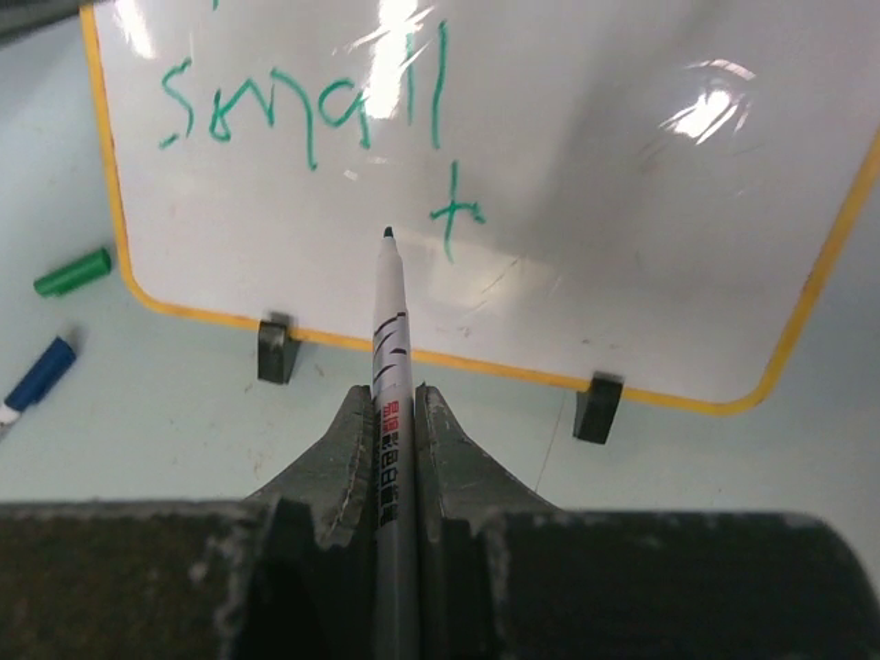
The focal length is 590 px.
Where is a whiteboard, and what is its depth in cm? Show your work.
Position in the image: (604, 151)
Endpoints: (113, 206), (860, 206)
Apparent span = 860 − 113 = 747 px
Real span ≈ 30.2 cm
Distance from the camera = focal length × real span ÷ apparent span = 590 × 30.2 ÷ 747 = 23.9 cm
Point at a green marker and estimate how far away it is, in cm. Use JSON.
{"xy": [90, 267], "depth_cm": 32.0}
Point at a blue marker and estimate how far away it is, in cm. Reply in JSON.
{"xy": [58, 358], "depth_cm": 30.4}
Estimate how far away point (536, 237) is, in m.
0.24
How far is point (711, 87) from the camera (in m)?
0.20
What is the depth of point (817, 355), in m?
0.28
